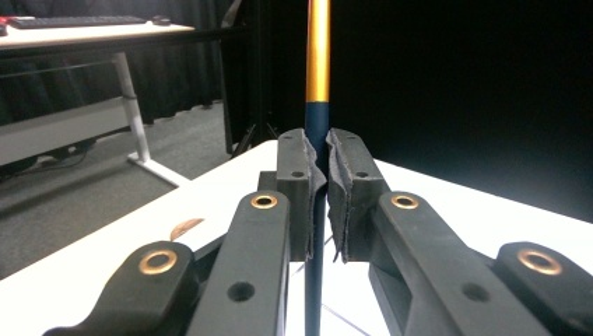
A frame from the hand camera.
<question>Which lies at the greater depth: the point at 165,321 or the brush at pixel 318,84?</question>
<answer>the brush at pixel 318,84</answer>
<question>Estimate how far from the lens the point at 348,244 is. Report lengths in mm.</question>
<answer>87 millimetres</answer>
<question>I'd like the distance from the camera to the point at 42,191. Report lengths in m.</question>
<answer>1.463 metres</answer>
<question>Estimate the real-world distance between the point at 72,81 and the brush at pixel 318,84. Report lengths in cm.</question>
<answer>191.5 centimetres</answer>
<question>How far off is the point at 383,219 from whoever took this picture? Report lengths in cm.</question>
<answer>7.4 centimetres</answer>
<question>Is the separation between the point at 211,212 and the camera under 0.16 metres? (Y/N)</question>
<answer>N</answer>
